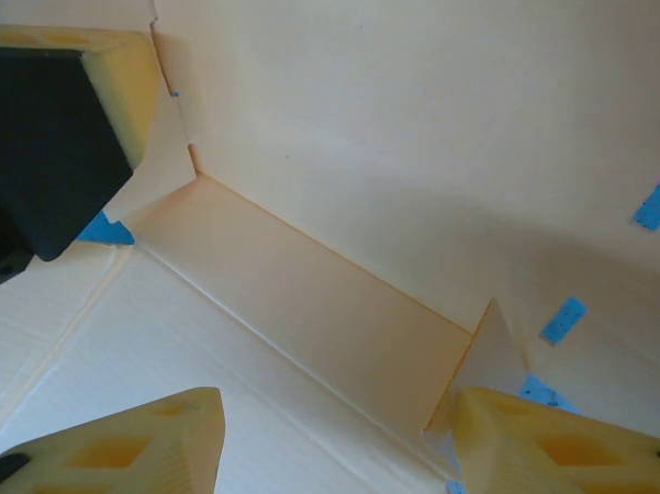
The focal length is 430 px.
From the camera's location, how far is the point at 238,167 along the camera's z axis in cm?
15.4

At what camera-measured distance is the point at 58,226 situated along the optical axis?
118mm

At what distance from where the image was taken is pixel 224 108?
5.42 inches

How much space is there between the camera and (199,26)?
122 mm

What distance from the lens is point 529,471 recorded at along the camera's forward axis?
0.060m

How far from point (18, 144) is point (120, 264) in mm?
69

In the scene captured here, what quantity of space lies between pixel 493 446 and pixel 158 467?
5.4 centimetres

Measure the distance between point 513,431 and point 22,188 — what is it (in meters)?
0.122

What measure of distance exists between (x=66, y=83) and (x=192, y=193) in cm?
7.1

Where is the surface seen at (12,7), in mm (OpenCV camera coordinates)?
(-80, -60, 108)

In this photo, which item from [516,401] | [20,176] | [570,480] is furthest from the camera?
[20,176]

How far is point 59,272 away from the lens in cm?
15.7

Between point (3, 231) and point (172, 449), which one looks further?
point (3, 231)

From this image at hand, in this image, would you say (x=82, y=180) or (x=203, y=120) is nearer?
(x=82, y=180)

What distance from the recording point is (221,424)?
3.70 inches

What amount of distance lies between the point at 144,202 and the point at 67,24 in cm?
6.3

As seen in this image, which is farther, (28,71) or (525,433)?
(28,71)

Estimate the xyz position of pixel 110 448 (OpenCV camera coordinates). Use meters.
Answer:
(-0.037, 0.034, 0.072)

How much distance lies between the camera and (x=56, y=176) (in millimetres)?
112

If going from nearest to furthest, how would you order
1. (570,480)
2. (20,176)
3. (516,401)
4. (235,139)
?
(570,480) → (516,401) → (20,176) → (235,139)

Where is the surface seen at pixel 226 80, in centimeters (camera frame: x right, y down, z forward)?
(-3.1, -5.0, 12.9)

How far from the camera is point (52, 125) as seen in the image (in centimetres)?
10.5

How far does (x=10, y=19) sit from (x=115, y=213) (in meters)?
0.065
